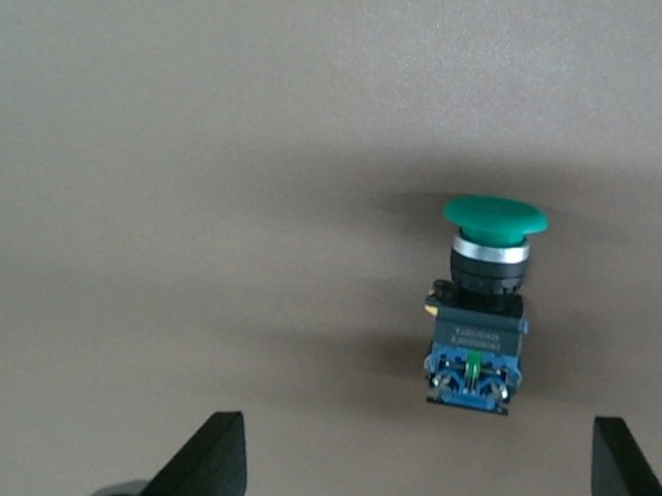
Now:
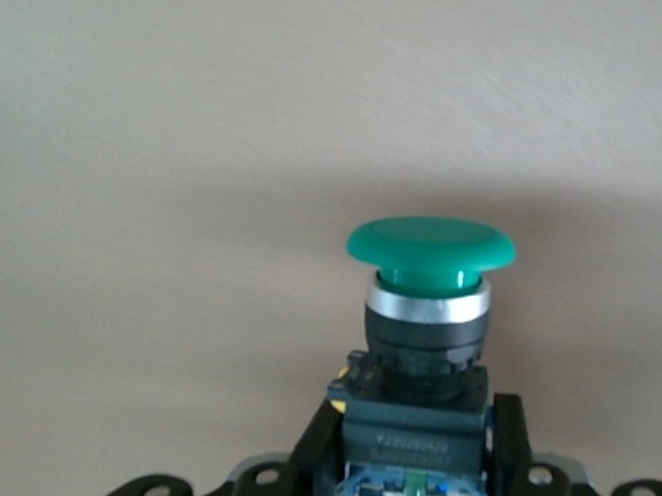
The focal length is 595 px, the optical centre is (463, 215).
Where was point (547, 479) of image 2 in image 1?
on the gripper
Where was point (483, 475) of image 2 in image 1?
moved
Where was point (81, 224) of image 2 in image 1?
[24, 110]
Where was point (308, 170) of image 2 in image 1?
[232, 52]
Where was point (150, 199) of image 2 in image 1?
[87, 85]
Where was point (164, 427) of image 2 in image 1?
[113, 300]
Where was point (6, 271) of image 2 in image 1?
out of view
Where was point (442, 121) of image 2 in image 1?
[354, 1]
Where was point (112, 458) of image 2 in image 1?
[67, 330]
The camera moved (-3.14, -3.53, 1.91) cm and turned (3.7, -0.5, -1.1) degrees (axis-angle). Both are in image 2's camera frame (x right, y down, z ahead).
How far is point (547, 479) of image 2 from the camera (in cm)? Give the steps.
Match in image 1: it moves with the camera, so can't triangulate
Estimated depth ~ 11.5 cm
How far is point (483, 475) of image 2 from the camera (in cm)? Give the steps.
Match in image 1: it moved, so can't triangulate
Estimated depth ~ 13.1 cm
